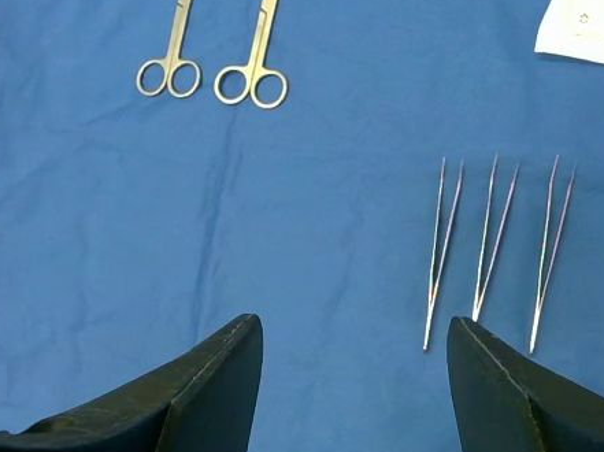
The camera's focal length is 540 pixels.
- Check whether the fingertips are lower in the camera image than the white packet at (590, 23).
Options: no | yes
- yes
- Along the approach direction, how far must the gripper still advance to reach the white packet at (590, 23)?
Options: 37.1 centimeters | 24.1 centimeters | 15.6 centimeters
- 24.1 centimeters
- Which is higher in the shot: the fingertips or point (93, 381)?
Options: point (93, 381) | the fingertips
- the fingertips
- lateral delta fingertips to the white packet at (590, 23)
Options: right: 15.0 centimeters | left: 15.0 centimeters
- right: 15.0 centimeters
